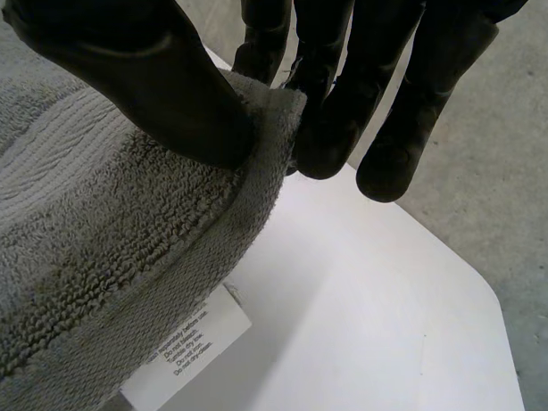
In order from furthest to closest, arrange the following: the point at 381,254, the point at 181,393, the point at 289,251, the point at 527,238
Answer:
the point at 527,238 > the point at 381,254 > the point at 289,251 > the point at 181,393

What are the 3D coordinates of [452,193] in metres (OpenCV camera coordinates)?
(0.273, -0.019, 0.534)

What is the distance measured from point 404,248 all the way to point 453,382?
182 millimetres

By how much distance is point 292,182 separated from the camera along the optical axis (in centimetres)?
42.0

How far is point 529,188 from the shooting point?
0.49 meters

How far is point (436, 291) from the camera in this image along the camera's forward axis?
419mm

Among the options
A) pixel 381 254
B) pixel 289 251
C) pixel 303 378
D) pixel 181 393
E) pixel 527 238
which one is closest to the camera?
pixel 181 393

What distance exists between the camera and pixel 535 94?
1.486 ft

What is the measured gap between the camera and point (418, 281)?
410mm

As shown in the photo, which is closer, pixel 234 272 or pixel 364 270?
pixel 234 272

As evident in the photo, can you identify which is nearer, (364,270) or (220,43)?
(364,270)

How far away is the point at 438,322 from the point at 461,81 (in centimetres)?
32.9

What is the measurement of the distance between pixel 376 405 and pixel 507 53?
459mm

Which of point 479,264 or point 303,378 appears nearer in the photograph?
point 303,378

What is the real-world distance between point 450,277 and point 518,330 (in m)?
0.20

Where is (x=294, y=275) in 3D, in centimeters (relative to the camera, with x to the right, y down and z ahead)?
(1.6, 5.7, 28.8)

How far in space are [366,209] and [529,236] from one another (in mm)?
250

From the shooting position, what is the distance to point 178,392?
17.6 centimetres

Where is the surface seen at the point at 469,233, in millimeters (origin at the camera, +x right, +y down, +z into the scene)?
(302, 43, 542)

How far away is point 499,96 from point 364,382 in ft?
1.40

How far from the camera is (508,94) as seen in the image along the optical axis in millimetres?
465

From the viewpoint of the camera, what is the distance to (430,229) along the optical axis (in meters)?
0.56

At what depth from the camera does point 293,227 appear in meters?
0.34
